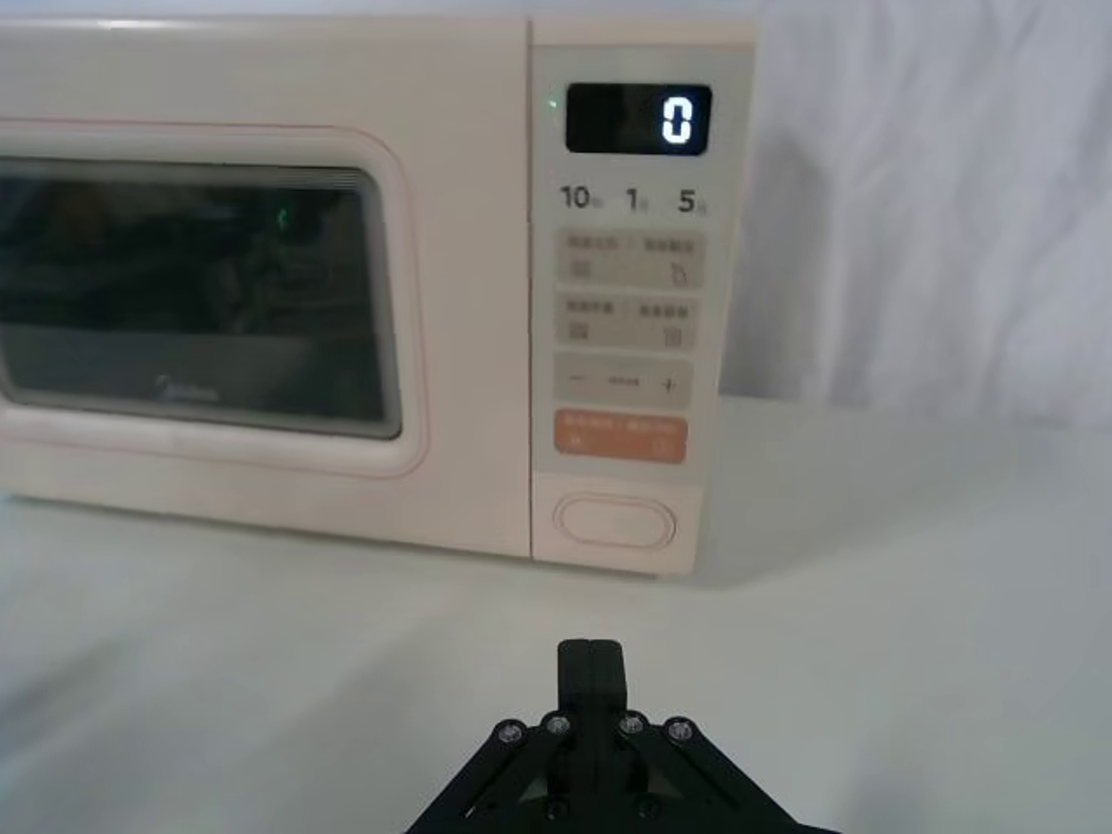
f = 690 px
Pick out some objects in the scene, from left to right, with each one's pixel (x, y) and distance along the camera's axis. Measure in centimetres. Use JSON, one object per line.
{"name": "pink microwave oven", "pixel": [450, 282], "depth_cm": 28.7}
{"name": "white curtain", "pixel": [926, 225], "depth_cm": 54.0}

